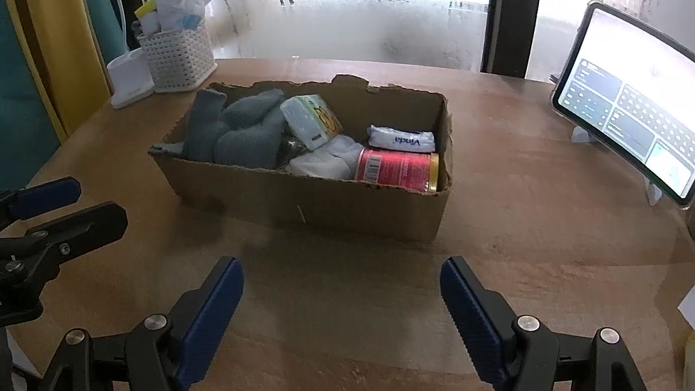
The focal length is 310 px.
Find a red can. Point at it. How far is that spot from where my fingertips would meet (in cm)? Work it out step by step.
Where the fingertips would meet: pixel (345, 261), depth ≈ 12.9 cm
Red can: pixel (397, 170), depth ≈ 22.2 cm
Ahead = object depth - fingertip depth = 22.2 - 12.9 = 9.3 cm
Right of the fingertips ≈ 3.8 cm
Down from the fingertips ≈ -4.0 cm
Straight-line distance = sqrt(ahead^2 + right^2 + down^2) = sqrt(9.3^2 + 3.8^2 + (-4.0)^2) = 10.8 cm
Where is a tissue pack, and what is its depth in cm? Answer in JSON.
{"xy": [400, 139], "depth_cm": 23.9}
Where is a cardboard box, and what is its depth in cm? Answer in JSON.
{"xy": [306, 193], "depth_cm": 22.4}
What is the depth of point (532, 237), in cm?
23.2
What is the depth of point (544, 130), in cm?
33.5
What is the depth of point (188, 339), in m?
0.066
